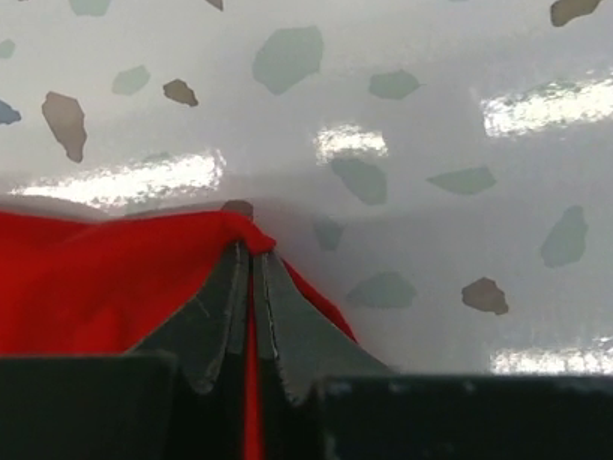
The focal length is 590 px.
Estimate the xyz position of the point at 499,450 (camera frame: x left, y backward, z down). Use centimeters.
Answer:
(-1.0, -3.2, 1.1)

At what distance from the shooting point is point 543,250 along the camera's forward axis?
0.146m

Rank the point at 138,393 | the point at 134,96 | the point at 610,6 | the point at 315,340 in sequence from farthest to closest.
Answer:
1. the point at 134,96
2. the point at 610,6
3. the point at 315,340
4. the point at 138,393

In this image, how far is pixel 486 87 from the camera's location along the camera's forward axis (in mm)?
141

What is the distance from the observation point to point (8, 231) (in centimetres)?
16.1

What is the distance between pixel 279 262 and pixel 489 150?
58 mm

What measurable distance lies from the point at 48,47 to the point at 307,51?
0.073 m

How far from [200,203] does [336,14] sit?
0.060 meters

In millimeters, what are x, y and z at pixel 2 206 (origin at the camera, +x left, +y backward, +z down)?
(90, -167, -7)

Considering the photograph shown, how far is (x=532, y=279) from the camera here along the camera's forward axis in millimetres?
147

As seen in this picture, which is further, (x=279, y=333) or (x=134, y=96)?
(x=134, y=96)

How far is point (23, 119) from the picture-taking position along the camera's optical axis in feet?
0.529

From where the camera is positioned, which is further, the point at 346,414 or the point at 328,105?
the point at 328,105

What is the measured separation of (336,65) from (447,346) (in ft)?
0.249

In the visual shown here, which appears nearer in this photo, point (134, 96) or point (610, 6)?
point (610, 6)

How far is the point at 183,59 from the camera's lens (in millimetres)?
151

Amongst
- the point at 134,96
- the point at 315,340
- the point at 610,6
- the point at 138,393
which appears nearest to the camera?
the point at 138,393

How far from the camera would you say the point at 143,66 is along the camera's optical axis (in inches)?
6.02

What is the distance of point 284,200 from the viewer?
0.153 meters

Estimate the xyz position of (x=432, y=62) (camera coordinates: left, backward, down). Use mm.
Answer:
(-30, -142, -40)

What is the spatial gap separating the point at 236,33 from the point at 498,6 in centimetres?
6.3

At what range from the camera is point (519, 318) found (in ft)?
0.491

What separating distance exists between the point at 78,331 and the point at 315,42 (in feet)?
0.338
